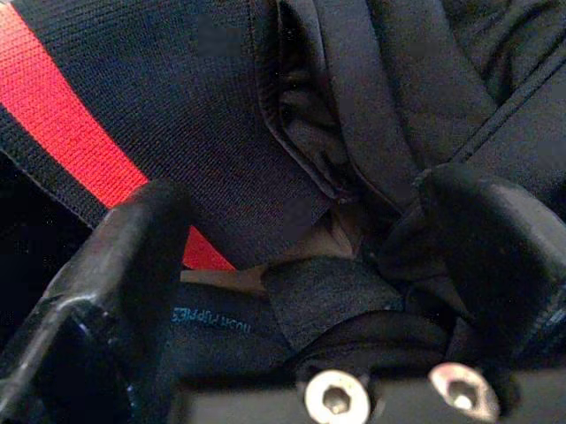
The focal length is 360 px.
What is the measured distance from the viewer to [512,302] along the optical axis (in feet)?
0.217

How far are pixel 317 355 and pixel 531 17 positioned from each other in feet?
0.425

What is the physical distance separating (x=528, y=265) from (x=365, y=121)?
0.071 metres

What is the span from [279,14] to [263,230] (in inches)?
2.88

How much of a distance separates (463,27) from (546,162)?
48 millimetres

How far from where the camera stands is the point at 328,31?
10.7 centimetres

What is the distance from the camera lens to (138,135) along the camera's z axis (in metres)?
0.103

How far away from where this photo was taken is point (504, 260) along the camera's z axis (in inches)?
2.67

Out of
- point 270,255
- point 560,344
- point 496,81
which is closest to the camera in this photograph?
point 560,344

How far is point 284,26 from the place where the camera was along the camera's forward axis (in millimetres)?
107

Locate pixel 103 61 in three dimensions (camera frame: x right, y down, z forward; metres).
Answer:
(-0.047, -0.038, 0.091)

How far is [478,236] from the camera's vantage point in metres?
0.076

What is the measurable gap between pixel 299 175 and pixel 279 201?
0.013 meters

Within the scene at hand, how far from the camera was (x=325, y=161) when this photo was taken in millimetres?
136

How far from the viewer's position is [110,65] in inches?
3.64

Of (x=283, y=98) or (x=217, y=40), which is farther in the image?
(x=283, y=98)

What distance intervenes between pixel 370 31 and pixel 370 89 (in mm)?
17

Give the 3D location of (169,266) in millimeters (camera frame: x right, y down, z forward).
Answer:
(-25, 13, 76)

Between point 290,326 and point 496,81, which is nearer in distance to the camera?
point 496,81

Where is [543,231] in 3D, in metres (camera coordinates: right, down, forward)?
(0.046, 0.004, 0.063)

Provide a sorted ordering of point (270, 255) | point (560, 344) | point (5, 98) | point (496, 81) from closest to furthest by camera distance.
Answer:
point (560, 344) < point (5, 98) < point (496, 81) < point (270, 255)

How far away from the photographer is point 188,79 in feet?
0.341

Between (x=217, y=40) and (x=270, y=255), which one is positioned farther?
(x=270, y=255)
